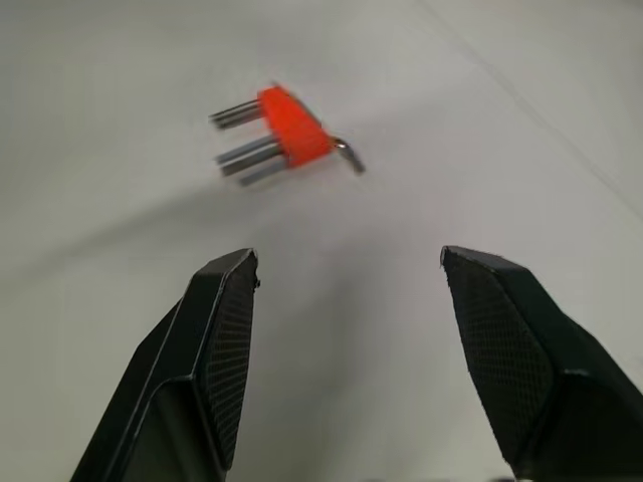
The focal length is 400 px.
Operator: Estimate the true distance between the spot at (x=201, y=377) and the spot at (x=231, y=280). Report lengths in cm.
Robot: 2.2
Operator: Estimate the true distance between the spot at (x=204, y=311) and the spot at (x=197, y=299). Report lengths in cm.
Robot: 0.4
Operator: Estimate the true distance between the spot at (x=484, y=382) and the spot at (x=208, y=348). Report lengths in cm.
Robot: 5.3
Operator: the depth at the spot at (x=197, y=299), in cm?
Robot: 7.2
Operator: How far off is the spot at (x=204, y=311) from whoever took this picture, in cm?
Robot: 6.9
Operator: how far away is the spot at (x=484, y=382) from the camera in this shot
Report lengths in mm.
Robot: 78
